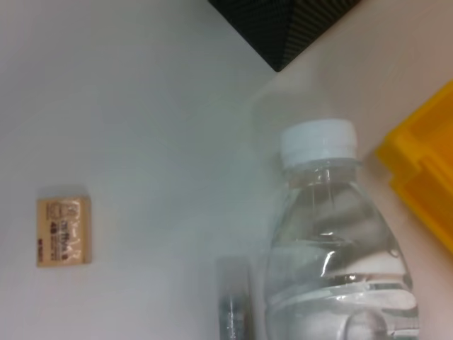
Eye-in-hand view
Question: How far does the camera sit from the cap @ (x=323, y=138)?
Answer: 18.5 cm

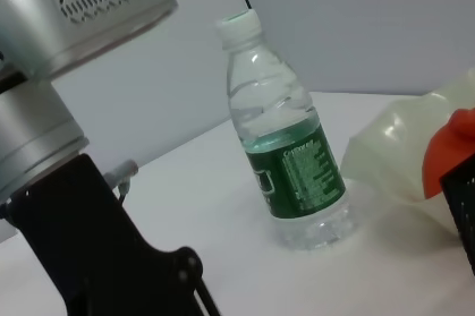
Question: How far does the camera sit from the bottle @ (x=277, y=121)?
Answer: 48.9 cm

